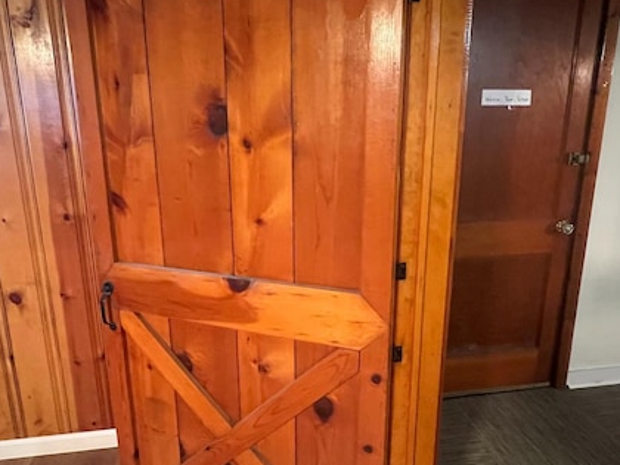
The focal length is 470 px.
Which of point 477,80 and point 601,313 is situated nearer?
point 477,80

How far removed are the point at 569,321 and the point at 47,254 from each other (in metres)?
2.52

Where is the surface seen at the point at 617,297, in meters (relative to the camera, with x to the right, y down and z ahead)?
(1.65, 0.35, 2.54)

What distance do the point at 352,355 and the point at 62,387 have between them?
4.89ft

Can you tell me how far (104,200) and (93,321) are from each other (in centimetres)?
78

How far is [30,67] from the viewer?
175cm

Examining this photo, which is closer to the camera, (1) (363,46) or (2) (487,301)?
(1) (363,46)

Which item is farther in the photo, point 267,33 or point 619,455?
point 619,455

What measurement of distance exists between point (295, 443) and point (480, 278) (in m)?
1.37

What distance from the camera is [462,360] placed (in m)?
2.48

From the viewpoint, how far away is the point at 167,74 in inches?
52.8

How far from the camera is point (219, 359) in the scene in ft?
4.88

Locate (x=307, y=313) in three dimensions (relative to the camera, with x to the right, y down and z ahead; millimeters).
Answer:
(-6, 225, 1304)

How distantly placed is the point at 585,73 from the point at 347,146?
1.62 m

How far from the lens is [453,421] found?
2.34 m

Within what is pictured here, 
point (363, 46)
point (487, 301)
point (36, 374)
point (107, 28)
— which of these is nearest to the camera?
point (363, 46)

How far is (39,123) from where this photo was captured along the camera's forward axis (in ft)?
5.91

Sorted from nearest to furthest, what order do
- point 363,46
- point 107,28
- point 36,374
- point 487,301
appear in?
point 363,46 < point 107,28 < point 36,374 < point 487,301

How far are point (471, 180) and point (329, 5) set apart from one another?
1.35 meters

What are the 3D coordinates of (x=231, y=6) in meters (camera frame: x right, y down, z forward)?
(-0.20, -0.58, 1.23)

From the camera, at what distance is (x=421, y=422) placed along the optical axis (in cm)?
134

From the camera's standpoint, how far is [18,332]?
6.54 ft

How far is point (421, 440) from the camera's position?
1351 millimetres
